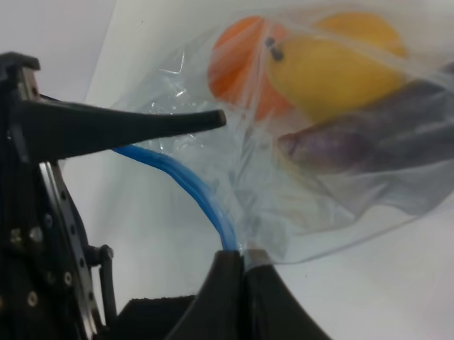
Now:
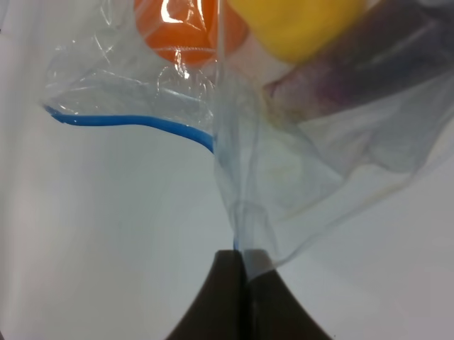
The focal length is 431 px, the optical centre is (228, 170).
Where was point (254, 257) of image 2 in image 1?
on the gripper
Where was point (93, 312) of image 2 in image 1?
out of view
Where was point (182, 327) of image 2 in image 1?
on the gripper
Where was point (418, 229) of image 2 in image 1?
out of view
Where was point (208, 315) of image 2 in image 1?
on the gripper
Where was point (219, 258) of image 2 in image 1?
on the gripper
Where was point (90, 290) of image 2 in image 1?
out of view
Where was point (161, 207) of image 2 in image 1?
hidden
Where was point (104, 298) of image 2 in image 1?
out of view
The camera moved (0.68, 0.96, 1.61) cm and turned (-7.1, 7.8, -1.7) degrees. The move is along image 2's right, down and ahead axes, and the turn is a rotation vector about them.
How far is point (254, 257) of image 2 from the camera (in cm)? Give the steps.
Match in image 1: it moves with the camera, so can't triangulate
Depth by eye ≈ 11.2 cm
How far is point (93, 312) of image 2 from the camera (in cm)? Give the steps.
Match in image 1: out of view, so can't triangulate
Depth by eye ≈ 31.0 cm
